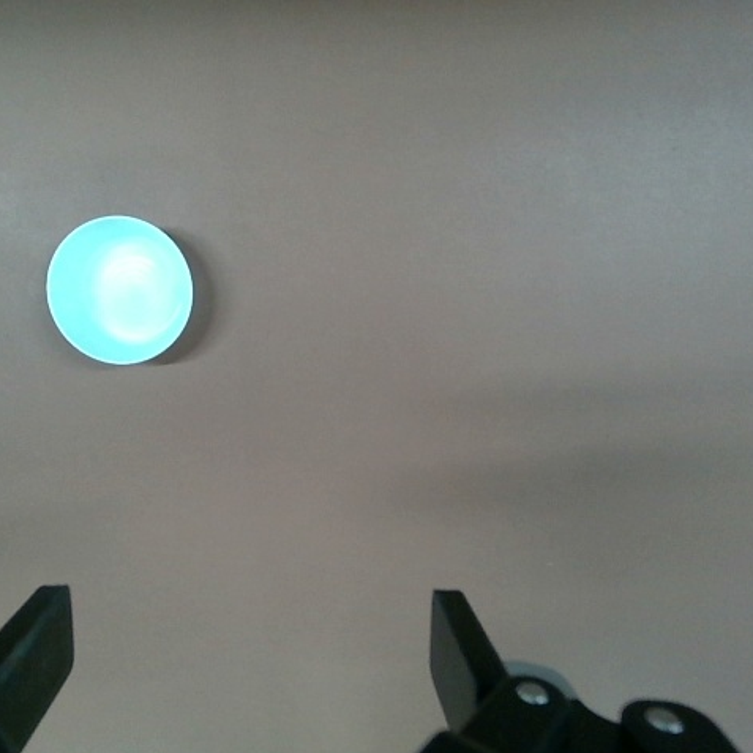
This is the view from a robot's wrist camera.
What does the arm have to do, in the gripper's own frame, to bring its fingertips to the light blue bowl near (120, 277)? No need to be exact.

It's 14 cm to the left, 11 cm up and 39 cm forward.

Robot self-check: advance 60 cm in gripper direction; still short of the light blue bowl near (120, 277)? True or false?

false

